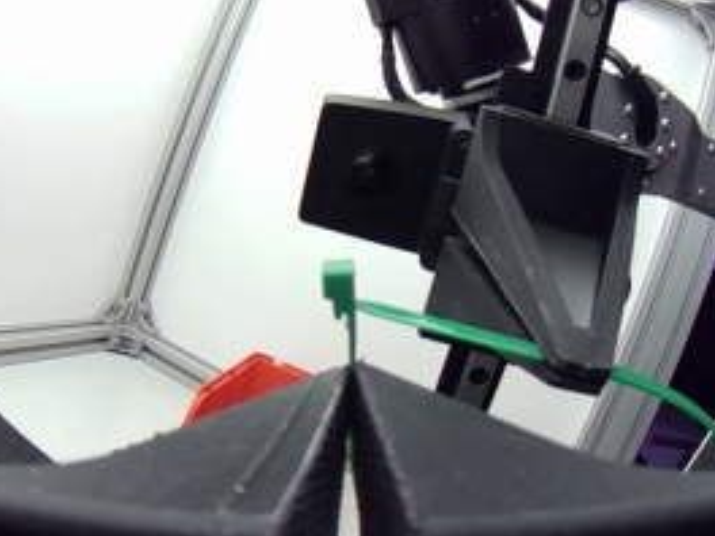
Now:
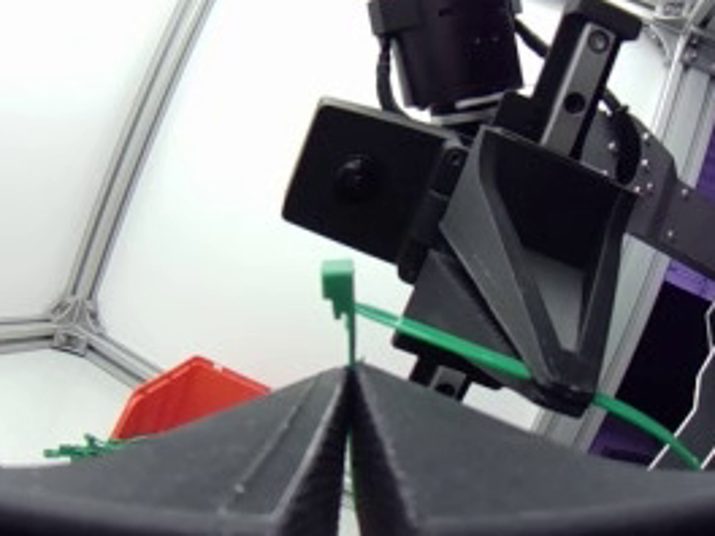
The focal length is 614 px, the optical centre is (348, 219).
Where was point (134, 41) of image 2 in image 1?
[179, 41]
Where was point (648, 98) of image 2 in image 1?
[693, 81]
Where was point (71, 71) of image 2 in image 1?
[119, 73]
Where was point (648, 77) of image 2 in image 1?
[692, 61]
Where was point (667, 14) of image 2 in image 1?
out of view
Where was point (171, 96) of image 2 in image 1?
[219, 94]
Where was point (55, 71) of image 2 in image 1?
[103, 73]
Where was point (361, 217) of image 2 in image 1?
moved
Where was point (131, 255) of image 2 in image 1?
[183, 254]
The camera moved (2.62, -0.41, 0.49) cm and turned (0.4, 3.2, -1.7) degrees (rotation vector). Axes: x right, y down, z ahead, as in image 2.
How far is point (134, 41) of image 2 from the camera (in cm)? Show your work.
Match in image 1: (179, 41)
Lens distortion: too large to triangulate
Depth by eye: about 84.9 cm
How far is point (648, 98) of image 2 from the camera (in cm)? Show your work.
Match in image 1: (693, 81)
Lens distortion: too large to triangulate
Depth by eye: about 74.3 cm
